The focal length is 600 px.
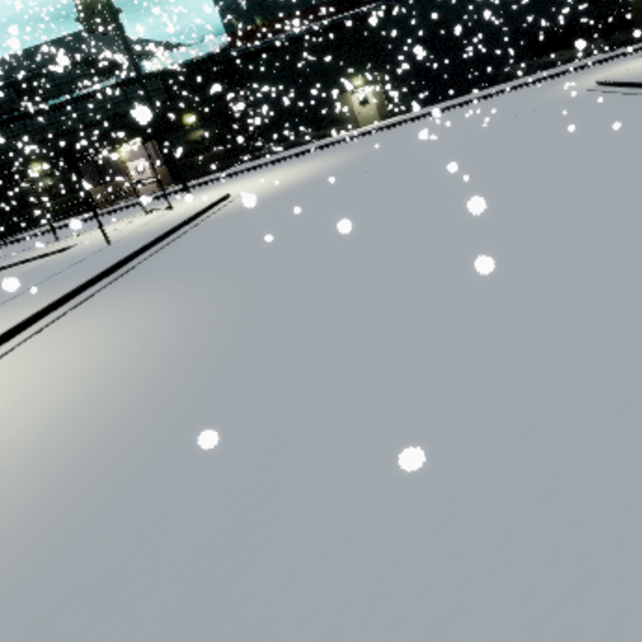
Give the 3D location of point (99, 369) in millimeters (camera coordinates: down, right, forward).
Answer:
(602, -2951, 8880)

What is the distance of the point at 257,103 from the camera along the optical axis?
136 ft

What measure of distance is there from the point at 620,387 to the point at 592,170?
7.10m

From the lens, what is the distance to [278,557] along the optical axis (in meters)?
3.85

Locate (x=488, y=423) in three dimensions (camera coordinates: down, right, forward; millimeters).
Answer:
(724, 1218, 4235)

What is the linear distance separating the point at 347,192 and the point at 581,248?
10.6 metres

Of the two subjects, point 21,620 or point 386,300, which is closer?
point 21,620

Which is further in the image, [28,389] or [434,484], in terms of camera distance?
[28,389]

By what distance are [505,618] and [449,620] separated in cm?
27

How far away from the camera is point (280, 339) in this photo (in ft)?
24.3

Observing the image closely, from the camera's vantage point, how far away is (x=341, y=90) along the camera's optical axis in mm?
40386

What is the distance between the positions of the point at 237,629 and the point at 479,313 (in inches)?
144

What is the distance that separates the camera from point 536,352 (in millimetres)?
4828

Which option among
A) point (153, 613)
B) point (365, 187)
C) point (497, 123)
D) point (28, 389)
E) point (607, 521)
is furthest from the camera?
point (497, 123)

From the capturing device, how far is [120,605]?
405cm

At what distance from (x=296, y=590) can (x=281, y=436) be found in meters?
1.75

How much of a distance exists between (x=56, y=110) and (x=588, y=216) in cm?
4455

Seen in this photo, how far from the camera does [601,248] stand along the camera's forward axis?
20.9 ft

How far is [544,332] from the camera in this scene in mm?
5122

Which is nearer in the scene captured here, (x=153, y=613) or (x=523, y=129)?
(x=153, y=613)

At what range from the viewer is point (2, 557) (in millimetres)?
5145

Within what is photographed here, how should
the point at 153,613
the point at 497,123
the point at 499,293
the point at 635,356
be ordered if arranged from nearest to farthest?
the point at 153,613 < the point at 635,356 < the point at 499,293 < the point at 497,123

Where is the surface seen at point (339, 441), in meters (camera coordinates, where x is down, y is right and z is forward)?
(0.92, 0.18, 4.78)
